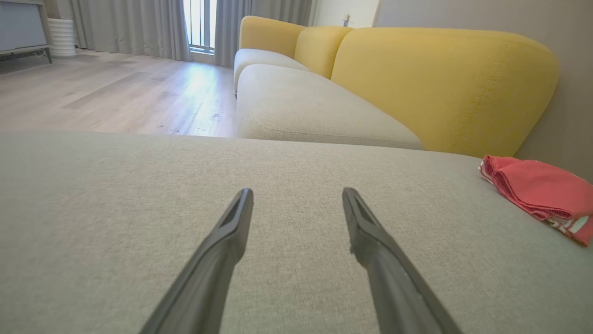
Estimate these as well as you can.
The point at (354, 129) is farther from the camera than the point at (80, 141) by 0.334 m.
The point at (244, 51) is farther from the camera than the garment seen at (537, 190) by 1.711 m.
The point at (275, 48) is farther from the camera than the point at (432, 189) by 2.131 m.
